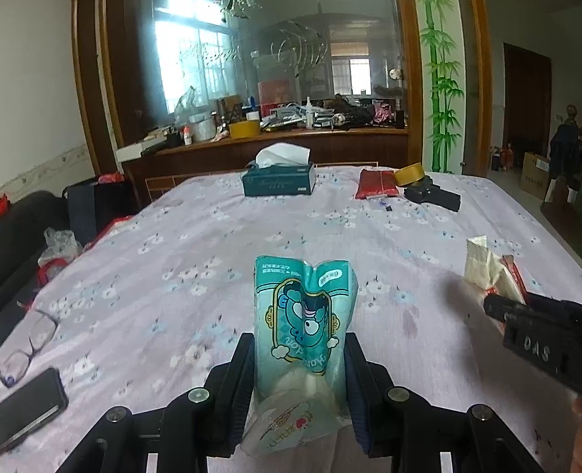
Of point (357, 52) and point (479, 106), nearest the camera position is point (479, 106).
Judging by eye, point (389, 228) is 43 centimeters from the camera.
The camera's distance to point (529, 154) comes out to 238 centimeters.
Of point (173, 415) and point (503, 77), the one in front from the camera's view is point (173, 415).
The distance from point (357, 52) to point (522, 160) is 405 centimeters.
